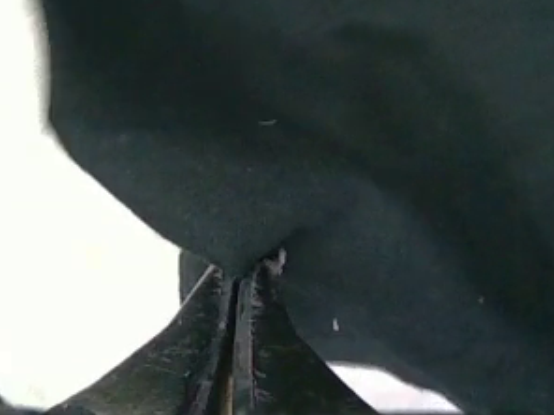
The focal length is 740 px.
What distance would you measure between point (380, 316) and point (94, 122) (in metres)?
0.094

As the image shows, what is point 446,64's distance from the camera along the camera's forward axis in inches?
6.81

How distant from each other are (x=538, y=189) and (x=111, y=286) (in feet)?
0.438

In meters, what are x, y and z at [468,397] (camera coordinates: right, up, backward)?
(0.053, -0.053, -0.206)

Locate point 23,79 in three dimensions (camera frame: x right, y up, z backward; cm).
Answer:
(-7.4, 3.7, -21.3)

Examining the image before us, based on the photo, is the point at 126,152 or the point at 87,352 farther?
the point at 87,352

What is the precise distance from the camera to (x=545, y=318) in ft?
0.635

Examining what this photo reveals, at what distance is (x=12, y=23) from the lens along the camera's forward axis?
0.206 meters

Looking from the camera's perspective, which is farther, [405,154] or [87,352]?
[87,352]

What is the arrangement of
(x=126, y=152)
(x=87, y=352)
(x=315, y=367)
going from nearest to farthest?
(x=315, y=367) < (x=126, y=152) < (x=87, y=352)

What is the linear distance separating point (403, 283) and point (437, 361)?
2.7 cm

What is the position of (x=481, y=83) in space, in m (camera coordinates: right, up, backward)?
(0.048, 0.029, -0.173)

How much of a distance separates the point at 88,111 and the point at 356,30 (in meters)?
0.078

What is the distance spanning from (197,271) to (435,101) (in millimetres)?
86

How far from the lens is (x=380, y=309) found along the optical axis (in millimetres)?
195

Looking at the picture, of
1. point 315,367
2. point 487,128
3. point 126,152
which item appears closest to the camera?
point 315,367

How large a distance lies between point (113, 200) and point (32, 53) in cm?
4.9

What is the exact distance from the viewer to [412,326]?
0.197 meters

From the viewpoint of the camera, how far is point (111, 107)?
19.9 cm

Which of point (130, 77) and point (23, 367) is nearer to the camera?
point (130, 77)

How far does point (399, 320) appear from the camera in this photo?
0.643 feet

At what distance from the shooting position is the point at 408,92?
0.179 meters

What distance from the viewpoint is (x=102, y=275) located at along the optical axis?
237 millimetres
